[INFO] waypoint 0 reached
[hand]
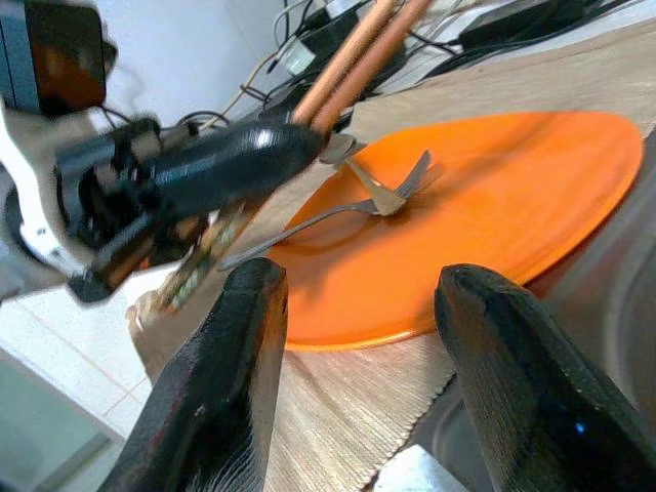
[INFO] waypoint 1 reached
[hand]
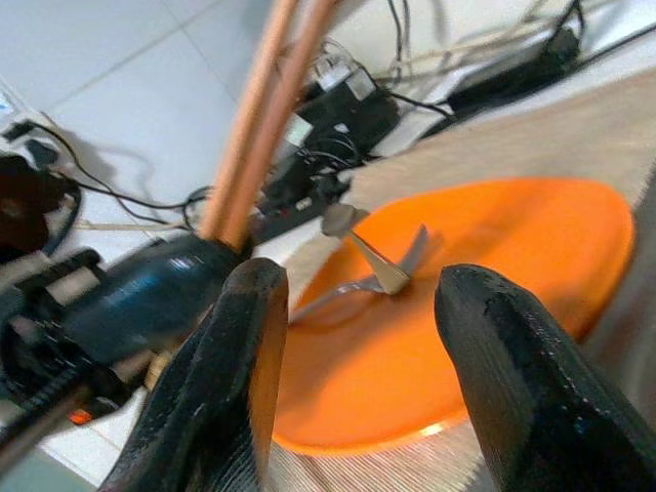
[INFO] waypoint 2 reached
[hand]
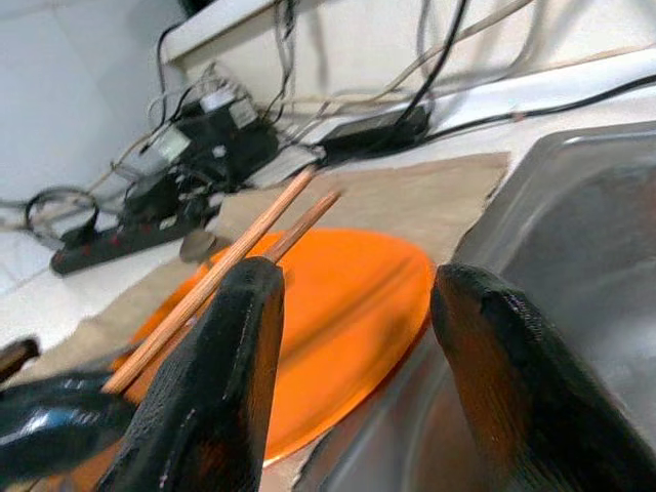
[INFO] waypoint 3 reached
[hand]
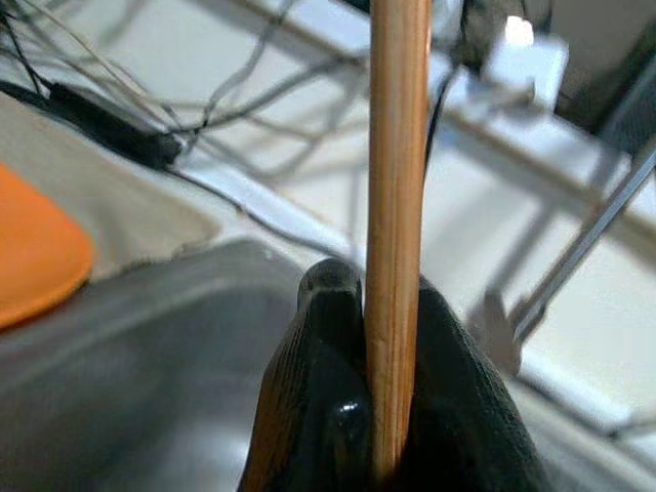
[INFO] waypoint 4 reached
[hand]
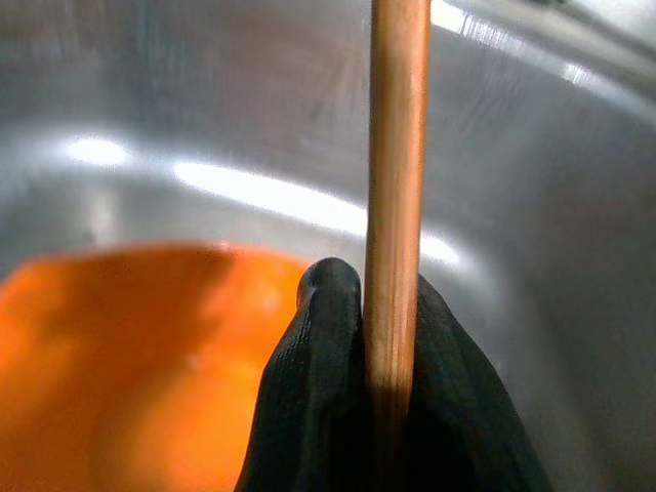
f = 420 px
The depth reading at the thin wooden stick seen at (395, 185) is 58 millimeters.
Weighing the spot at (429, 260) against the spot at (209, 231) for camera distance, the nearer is the spot at (209, 231).
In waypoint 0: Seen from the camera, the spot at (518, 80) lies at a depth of 361 millimeters.
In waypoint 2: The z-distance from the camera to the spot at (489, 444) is 75 millimeters.
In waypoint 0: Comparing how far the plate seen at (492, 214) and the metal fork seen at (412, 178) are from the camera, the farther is the metal fork.
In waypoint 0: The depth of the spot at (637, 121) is 224 millimeters.
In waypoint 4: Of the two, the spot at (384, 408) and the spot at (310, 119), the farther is the spot at (310, 119).
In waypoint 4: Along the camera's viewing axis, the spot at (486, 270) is 359 millimeters out.
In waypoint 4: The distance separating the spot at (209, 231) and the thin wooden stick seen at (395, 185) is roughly 271 millimeters.
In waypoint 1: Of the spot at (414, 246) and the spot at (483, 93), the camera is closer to the spot at (414, 246).
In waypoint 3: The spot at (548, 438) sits 360 millimeters from the camera.
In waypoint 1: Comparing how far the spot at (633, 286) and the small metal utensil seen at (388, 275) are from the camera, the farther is the small metal utensil seen at (388, 275).
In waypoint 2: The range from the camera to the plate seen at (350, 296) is 261 millimeters.
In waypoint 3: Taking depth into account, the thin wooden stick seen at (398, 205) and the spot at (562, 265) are 361 millimeters apart.
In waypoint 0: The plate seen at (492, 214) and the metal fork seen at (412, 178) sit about 77 millimeters from each other.
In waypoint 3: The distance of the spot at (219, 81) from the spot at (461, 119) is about 265 millimeters.
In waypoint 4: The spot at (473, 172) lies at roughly 327 millimeters from the camera.
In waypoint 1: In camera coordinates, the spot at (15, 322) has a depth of 147 millimeters.
